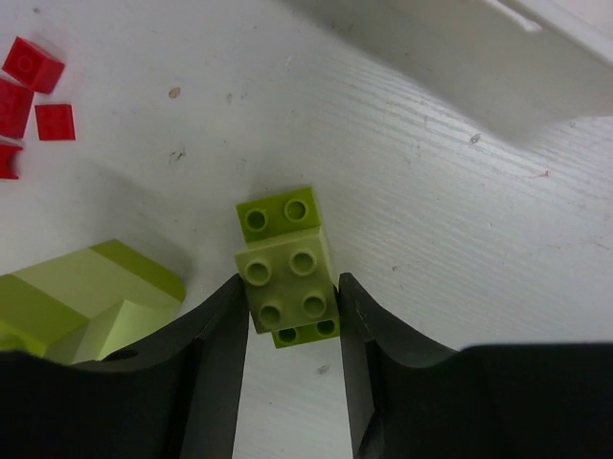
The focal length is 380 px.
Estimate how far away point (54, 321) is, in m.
0.115
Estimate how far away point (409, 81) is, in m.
0.155
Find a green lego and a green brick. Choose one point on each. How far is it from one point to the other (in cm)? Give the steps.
Green lego: at (285, 268), depth: about 13.8 cm
Green brick: at (292, 210), depth: about 15.3 cm
Offset in the image plane: about 2.2 cm
Depth offset = 15.3 - 13.8 = 1.5 cm
Straight-line distance = sqrt(offset in the image plane^2 + depth offset^2) = sqrt(2.2^2 + 1.5^2) = 2.7 cm
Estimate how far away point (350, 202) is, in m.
0.167
